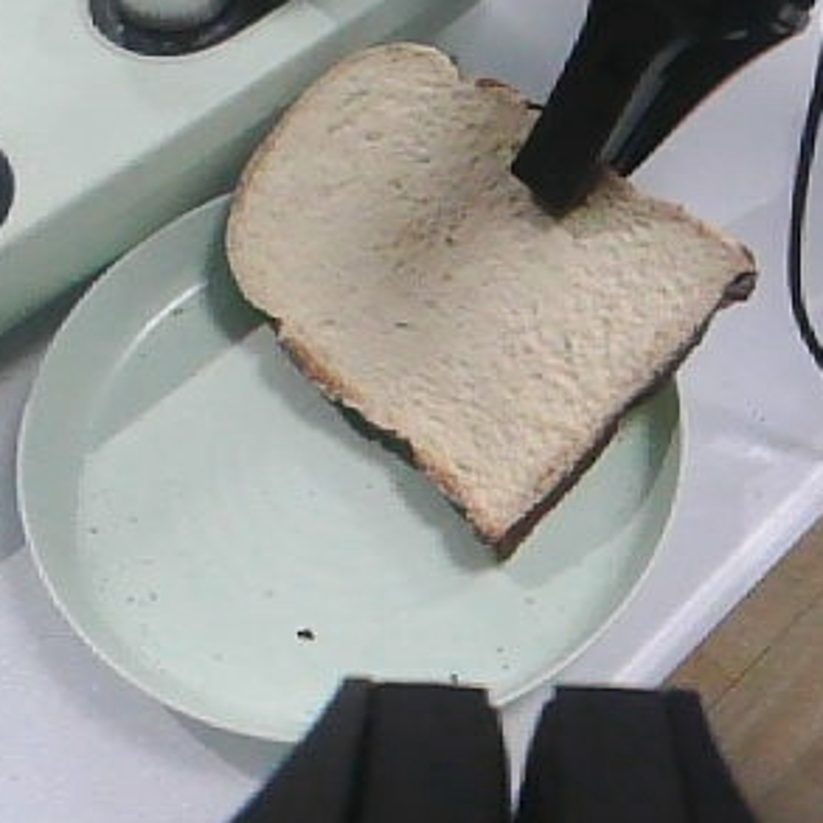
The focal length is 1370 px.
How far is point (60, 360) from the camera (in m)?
0.395
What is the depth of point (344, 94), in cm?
40.6
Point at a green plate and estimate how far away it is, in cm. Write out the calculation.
Location: (242, 549)
Edges: (35, 387), (606, 623)
Apparent size = √((606 - 35)² + (623 - 387)²) = 618 px
Physical size ≈ 17.4 cm
Distance from the camera = focal length · physical size / apparent size = 1370 · 17.4 / 618 = 38.6 cm
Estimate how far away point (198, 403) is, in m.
0.406
